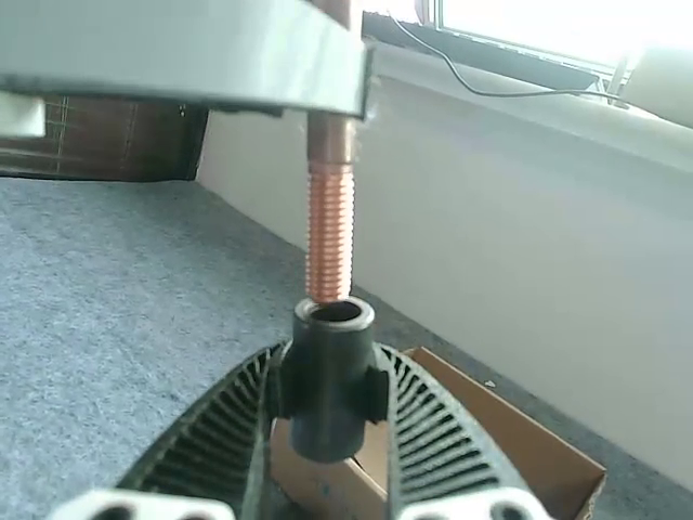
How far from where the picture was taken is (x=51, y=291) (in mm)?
400

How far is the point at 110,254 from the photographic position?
1.599 ft

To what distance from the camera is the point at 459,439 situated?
0.289ft

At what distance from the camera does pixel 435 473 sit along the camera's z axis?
81 mm

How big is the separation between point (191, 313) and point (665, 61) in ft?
1.428

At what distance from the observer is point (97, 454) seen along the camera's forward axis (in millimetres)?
272

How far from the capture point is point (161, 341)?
1.257ft

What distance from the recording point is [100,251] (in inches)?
19.12

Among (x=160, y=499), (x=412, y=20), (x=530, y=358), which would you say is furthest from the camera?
(x=412, y=20)

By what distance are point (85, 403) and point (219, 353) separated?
0.106 m

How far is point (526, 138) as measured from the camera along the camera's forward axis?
1.502 ft

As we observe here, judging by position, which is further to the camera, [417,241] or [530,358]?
[417,241]

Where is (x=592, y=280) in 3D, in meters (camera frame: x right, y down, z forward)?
(0.208, 0.018, 0.436)

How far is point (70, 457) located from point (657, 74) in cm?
47.4

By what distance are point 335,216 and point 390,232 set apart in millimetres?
467

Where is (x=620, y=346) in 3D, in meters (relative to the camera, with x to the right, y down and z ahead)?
(0.228, 0.075, 0.428)

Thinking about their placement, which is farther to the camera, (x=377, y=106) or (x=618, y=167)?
(x=377, y=106)

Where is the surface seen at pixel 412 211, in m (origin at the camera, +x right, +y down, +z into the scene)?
(0.059, -0.054, 0.546)

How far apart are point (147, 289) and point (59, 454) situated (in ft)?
0.659

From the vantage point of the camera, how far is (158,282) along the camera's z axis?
465 millimetres

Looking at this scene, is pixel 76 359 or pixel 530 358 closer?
pixel 76 359

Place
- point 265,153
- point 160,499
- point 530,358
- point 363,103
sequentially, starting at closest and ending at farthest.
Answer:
point 160,499 < point 363,103 < point 530,358 < point 265,153

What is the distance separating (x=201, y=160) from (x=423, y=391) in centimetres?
74.9
